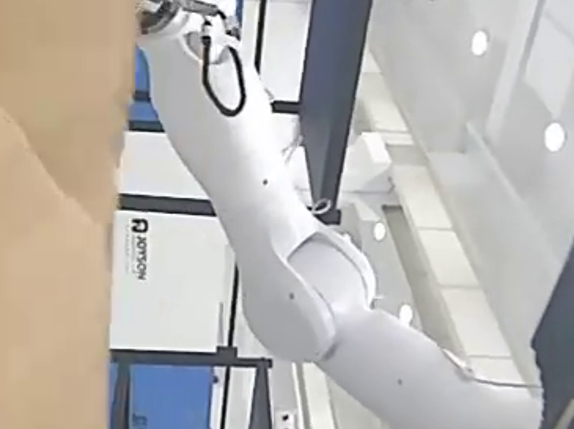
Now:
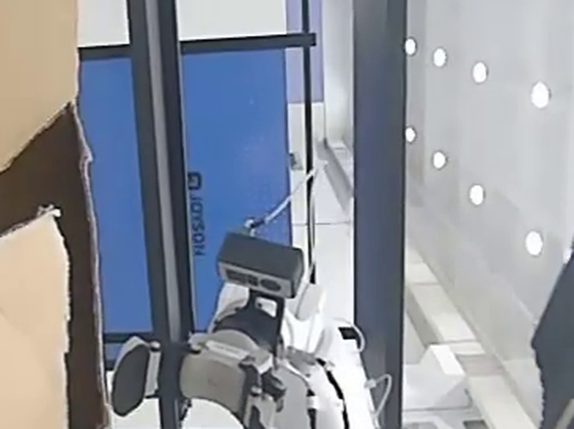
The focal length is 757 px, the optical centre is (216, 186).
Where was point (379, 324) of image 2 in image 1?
[325, 111]
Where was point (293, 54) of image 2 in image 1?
out of view
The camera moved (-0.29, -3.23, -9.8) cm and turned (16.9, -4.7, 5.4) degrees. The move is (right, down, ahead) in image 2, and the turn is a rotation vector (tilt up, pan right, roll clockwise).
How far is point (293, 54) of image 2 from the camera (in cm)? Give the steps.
Same point in image 1: out of view, so can't triangulate
Depth by eye ≈ 317.2 cm
